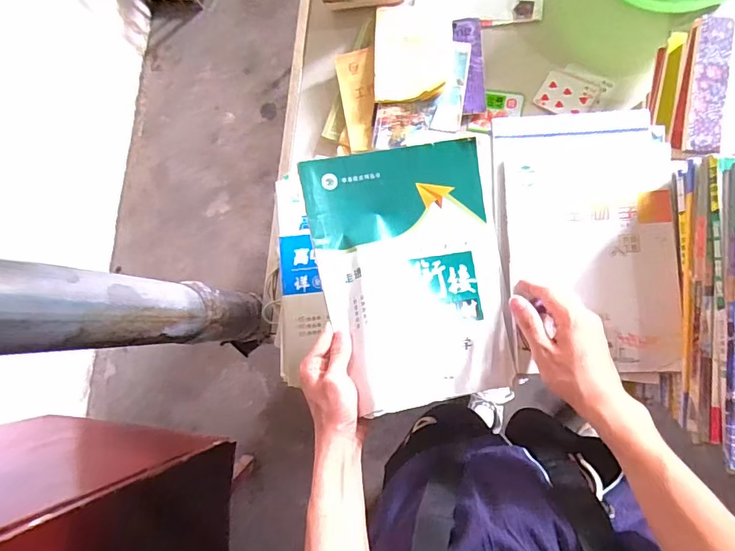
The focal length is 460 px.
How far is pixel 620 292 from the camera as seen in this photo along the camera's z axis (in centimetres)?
49.8

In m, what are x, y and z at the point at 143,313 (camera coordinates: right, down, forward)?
(-0.241, 0.041, 0.526)

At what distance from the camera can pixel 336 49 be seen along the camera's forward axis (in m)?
0.825

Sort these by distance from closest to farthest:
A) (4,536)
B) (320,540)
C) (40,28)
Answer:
(320,540)
(4,536)
(40,28)

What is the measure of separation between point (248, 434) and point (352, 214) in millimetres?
1102

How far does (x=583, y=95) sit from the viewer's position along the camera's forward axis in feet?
2.268

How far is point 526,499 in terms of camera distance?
0.403 m

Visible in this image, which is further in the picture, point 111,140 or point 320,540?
point 111,140

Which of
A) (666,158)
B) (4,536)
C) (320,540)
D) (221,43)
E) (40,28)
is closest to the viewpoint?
(320,540)

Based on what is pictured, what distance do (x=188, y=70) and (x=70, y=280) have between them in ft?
4.161

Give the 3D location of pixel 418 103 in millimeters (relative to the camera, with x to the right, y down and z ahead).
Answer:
(84, -274, 731)

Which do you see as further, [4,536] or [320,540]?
[4,536]

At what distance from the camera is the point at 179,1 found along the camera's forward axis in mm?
1514

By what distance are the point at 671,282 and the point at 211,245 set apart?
1259 mm

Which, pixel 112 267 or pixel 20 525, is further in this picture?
pixel 112 267

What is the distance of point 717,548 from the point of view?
0.292 meters

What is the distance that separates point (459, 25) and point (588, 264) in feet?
1.520

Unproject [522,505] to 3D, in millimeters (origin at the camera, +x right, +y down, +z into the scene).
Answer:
(138, 204, 397)

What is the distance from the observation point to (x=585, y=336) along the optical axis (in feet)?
1.320

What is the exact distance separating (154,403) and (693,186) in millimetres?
1494

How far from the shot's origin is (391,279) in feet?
1.691

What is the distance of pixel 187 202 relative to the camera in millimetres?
1480

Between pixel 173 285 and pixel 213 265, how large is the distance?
83.7cm
